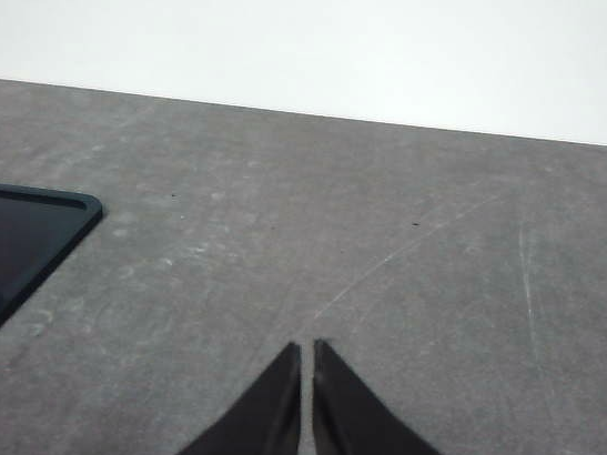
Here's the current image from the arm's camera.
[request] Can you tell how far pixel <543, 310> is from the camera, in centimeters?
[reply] about 36.3 cm
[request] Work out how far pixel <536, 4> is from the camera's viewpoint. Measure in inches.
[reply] about 24.3 in
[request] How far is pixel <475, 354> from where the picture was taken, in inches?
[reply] about 12.4 in
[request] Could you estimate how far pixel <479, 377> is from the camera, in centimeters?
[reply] about 30.0 cm
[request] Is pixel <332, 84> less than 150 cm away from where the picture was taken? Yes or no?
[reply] yes
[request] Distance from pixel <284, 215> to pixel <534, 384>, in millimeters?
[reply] about 242 mm
